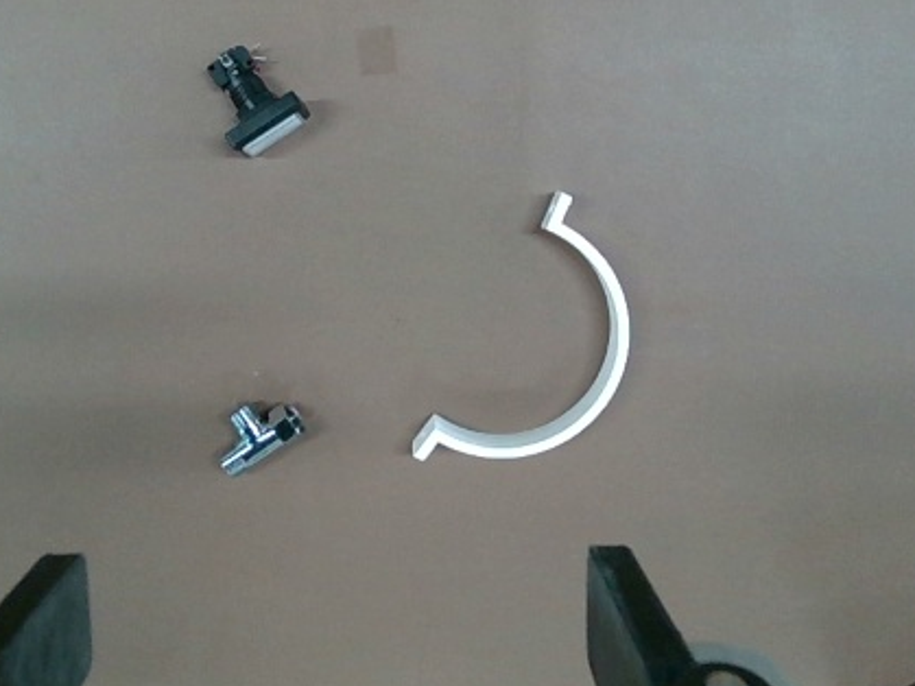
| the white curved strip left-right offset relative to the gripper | 4cm to the right |
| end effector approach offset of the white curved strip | 38cm |
